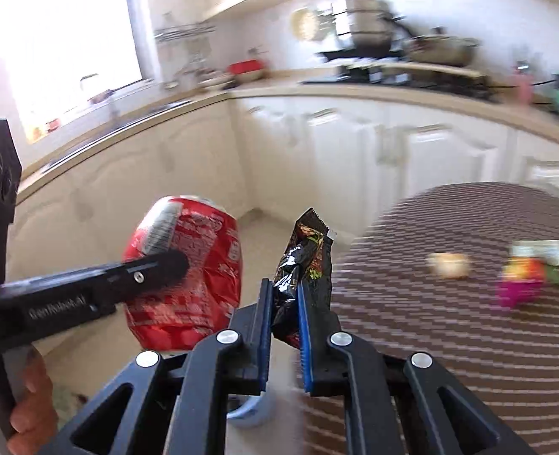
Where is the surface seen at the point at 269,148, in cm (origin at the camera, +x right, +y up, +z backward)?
(-5.0, 37.8, -122.3)

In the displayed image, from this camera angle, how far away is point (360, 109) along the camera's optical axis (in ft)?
2.530

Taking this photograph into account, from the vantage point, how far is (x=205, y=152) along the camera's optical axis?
4.006 feet

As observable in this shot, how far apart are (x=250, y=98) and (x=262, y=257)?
2.619ft

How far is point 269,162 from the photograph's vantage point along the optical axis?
1282 mm

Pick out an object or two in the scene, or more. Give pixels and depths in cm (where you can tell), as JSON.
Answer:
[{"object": "black snack wrapper", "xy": [304, 276], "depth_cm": 12.2}, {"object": "pale green packet", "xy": [541, 252]}, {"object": "round brown dotted table", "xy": [474, 343], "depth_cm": 15.5}, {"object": "orange peel", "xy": [450, 265], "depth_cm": 21.7}, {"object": "pink wrapper", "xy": [520, 284]}]

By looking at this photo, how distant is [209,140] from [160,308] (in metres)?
1.204

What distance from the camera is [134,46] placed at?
1.246m

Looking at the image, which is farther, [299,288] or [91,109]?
[91,109]

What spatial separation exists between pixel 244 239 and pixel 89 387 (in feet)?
3.890

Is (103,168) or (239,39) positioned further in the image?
(239,39)

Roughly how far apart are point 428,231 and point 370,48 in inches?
36.58

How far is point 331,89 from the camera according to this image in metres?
0.807

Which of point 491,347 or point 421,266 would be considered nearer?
point 491,347

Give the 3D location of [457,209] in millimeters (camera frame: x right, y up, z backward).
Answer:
(242, 23, -296)

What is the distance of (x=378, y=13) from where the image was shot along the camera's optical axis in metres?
0.720

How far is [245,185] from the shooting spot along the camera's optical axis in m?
1.493

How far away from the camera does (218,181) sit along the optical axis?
1345mm
